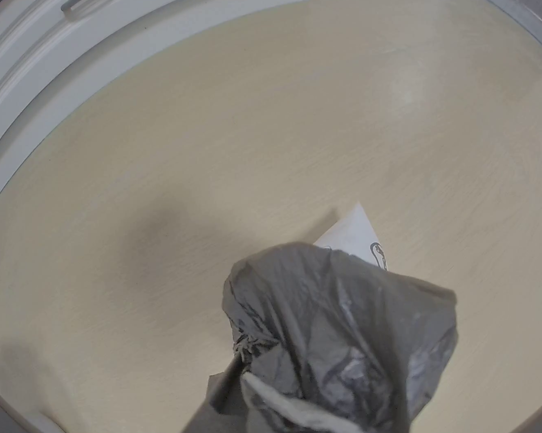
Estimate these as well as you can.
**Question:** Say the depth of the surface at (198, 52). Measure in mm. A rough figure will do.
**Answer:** Maybe 301 millimetres.

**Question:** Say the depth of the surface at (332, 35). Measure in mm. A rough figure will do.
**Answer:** Maybe 293 millimetres.

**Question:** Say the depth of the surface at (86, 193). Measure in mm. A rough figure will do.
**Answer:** Maybe 229 millimetres.

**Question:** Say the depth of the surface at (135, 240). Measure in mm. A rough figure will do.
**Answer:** Maybe 200 millimetres.

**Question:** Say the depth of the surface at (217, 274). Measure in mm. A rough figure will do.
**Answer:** Maybe 183 millimetres.

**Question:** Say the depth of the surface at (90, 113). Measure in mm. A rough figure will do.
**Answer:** Maybe 287 millimetres.

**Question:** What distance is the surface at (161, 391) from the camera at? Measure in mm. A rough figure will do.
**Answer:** Somewhere near 150 millimetres.

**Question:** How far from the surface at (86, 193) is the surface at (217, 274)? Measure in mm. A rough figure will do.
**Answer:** Straight line: 221 millimetres.

